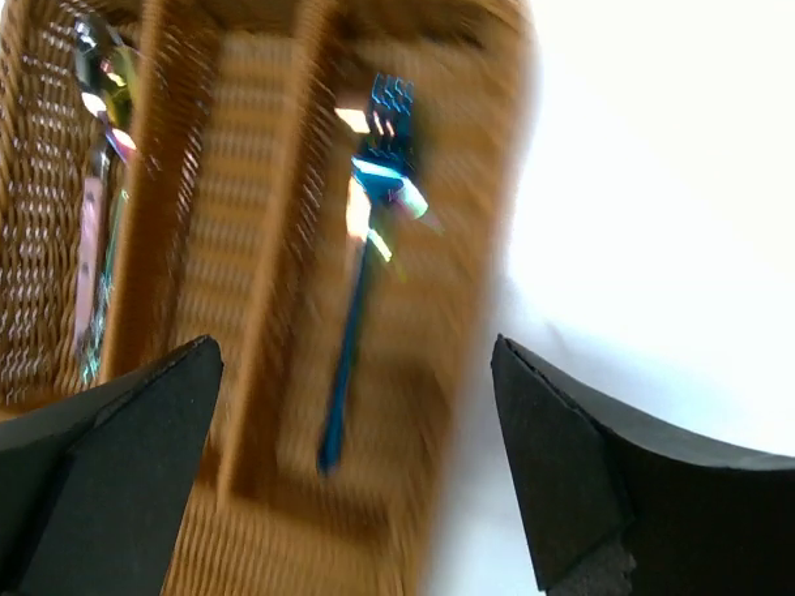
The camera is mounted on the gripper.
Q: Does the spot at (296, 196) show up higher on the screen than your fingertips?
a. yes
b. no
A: a
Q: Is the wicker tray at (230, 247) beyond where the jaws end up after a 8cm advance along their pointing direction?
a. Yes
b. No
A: a
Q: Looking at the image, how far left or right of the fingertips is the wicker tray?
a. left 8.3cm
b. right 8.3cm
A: a
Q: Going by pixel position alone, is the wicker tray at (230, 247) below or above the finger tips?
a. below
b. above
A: b
